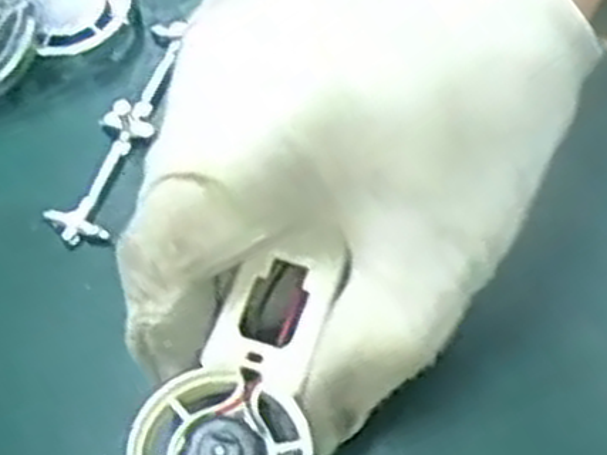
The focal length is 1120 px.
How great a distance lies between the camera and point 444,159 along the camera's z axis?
234 millimetres

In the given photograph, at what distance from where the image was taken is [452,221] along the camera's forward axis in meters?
0.24

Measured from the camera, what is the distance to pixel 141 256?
0.23 m

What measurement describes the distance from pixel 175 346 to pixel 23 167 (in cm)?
9.2

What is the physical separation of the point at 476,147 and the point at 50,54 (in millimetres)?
138

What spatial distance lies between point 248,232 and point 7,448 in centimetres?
9.6

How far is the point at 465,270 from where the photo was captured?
0.24 metres

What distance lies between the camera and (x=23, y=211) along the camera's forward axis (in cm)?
30.1

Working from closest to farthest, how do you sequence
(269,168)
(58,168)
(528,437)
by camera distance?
(269,168), (528,437), (58,168)

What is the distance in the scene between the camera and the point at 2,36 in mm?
308

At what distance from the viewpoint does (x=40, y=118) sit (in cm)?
31.9

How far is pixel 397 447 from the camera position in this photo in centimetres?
26.3

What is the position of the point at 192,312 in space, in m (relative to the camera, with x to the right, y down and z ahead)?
(-0.024, 0.018, 0.240)

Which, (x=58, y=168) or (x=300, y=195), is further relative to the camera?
(x=58, y=168)

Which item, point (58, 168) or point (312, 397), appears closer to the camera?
point (312, 397)

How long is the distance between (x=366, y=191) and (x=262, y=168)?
2.2cm

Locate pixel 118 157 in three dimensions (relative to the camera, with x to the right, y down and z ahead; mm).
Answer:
(-50, -19, 305)

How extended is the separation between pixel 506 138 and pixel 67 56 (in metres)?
0.14

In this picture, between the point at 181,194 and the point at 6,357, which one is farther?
the point at 6,357

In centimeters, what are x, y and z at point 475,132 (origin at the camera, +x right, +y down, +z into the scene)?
(3.6, -2.0, 23.6)

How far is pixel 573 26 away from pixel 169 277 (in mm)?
103

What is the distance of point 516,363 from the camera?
10.79 inches

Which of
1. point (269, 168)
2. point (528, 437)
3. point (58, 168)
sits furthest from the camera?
point (58, 168)
